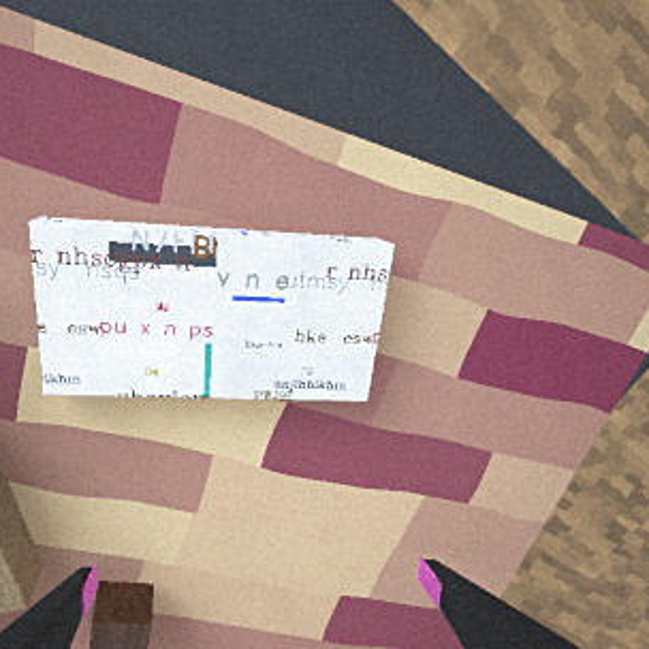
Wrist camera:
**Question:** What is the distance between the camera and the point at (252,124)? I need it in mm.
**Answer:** 289 mm.

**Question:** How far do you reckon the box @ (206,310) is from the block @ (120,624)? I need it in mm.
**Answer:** 206 mm.

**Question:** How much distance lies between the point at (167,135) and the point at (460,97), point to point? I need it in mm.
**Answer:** 150 mm.

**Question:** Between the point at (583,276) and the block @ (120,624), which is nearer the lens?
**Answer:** The block @ (120,624).

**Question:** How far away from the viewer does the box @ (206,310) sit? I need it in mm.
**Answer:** 279 mm.

